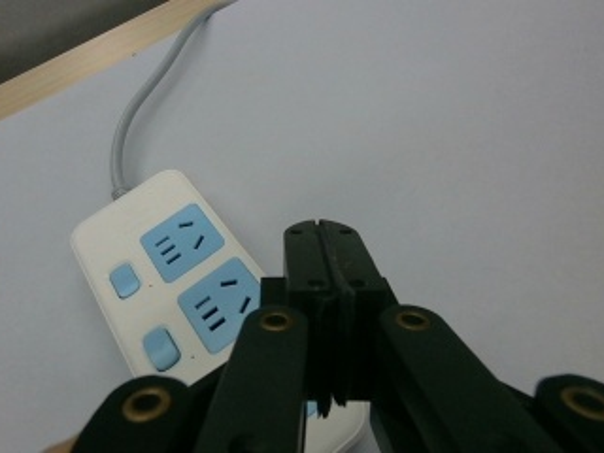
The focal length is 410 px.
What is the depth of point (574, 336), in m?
0.181
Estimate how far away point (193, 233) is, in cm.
20.4
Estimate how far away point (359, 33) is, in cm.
31.8
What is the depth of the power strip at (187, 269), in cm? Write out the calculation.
Physical size ~ 7.0 cm
Edges: (107, 322), (235, 239)
Apparent size = sqrt((235 - 107)**2 + (322 - 239)**2) = 153 px
Distance from the camera = focal length * physical size / apparent size = 410 * 7.0 / 153 = 18.8 cm
